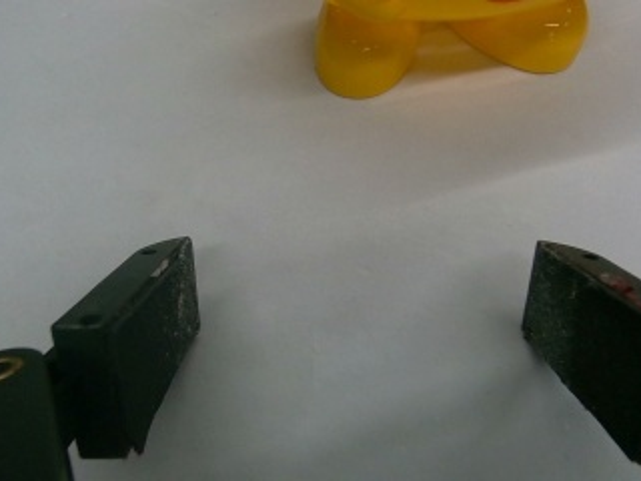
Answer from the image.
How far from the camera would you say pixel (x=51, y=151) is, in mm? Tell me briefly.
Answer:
I'd estimate 128 millimeters.
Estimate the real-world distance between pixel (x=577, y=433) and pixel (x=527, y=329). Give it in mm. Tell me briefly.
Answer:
Around 23 millimeters.
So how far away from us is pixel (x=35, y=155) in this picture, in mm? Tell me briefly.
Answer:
I'd say 127 millimeters.
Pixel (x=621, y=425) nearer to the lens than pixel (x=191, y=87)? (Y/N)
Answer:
Y.
